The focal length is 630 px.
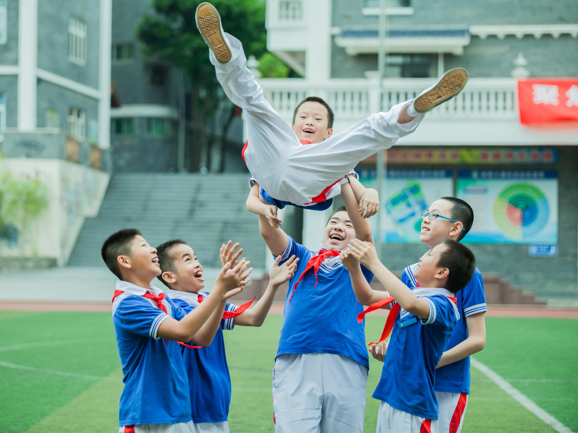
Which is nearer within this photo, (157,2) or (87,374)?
(87,374)

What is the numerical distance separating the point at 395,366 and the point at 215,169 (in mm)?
36085

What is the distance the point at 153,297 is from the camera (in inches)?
121

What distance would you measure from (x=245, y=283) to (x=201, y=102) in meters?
31.9

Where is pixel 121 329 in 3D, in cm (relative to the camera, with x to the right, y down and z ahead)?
(-79, 53, 296)

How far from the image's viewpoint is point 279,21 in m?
18.1

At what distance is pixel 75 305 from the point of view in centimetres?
1384

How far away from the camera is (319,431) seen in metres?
3.19

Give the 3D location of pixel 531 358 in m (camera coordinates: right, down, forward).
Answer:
(3.25, 1.90, 8.50)

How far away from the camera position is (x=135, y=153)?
31417 millimetres

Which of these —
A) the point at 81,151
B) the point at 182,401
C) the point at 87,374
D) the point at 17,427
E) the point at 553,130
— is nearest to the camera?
the point at 182,401

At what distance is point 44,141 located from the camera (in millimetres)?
20270

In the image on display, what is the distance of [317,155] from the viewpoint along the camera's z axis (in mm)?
3207

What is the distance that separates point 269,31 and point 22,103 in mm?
9013

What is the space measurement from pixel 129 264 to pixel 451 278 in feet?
5.19

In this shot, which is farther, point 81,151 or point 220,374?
point 81,151

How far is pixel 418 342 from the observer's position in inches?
123

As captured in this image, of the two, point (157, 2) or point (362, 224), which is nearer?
point (362, 224)

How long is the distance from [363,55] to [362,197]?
52.4 ft

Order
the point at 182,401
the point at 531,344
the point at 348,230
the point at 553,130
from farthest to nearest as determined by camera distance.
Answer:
the point at 553,130 > the point at 531,344 > the point at 348,230 > the point at 182,401

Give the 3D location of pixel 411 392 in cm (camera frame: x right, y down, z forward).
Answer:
(59, 85, 306)

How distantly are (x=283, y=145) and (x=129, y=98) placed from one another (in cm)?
2998

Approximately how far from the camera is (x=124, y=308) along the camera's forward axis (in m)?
2.93
